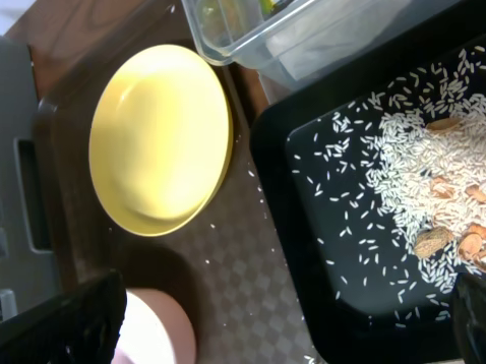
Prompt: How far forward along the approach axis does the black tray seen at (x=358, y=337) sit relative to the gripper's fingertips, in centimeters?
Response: about 9.8 cm

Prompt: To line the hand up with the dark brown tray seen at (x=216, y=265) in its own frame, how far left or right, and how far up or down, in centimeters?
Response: left by 6.2 cm, down by 12.4 cm

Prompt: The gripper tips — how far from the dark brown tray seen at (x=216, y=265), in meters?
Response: about 0.217 m

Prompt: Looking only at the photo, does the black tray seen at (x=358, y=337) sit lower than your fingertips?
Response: yes

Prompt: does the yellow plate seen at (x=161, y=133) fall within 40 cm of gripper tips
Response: yes

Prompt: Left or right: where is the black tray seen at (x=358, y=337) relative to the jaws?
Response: right

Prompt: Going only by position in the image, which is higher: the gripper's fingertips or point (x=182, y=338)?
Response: the gripper's fingertips

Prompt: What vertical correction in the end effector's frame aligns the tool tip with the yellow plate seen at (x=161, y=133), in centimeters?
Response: down by 2.4 cm

